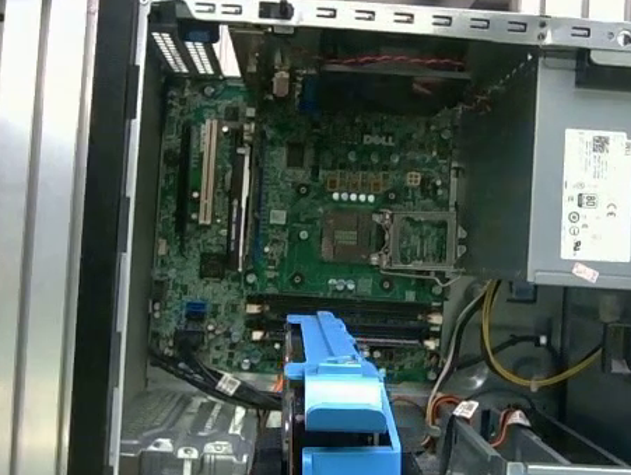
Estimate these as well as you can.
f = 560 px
please estimate depth for point (456, 416)
From the lens, point (456, 416) is about 404mm away.
In the actual world, point (420, 80) is how far from point (630, 73)?
Taking depth into account, point (420, 80) and point (630, 73) are 122mm apart.
In the actual world, point (162, 273) is how far from point (81, 279)?
The straight-line distance between point (162, 273) and point (81, 279) is 155mm.
